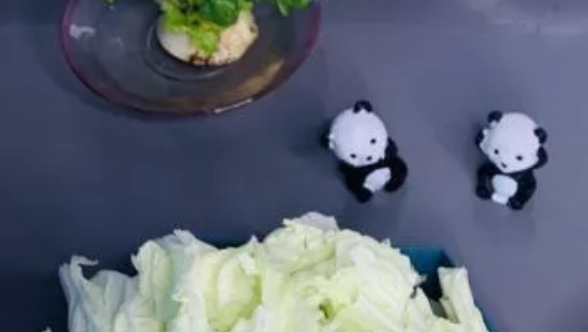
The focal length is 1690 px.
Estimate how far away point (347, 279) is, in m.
0.725
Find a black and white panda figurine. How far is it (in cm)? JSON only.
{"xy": [365, 151], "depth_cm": 81.1}
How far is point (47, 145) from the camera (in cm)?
84.9
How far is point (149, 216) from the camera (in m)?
0.835
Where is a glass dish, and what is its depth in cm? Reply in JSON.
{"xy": [168, 78], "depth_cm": 86.2}
